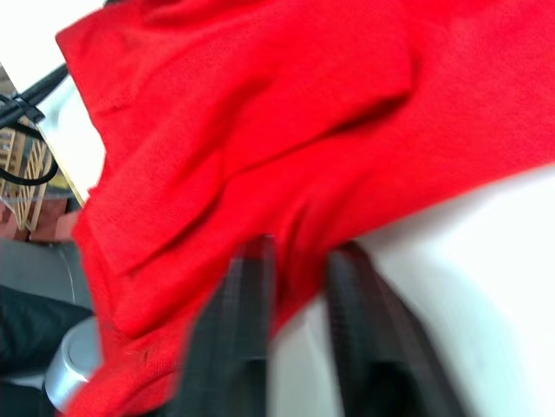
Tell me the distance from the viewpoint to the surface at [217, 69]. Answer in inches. Roughly 3.9 in from the viewpoint.
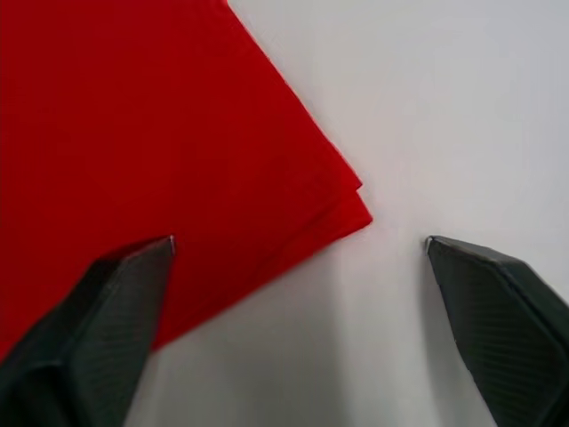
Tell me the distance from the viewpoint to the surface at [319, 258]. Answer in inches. Roughly 4.0 in from the viewpoint.
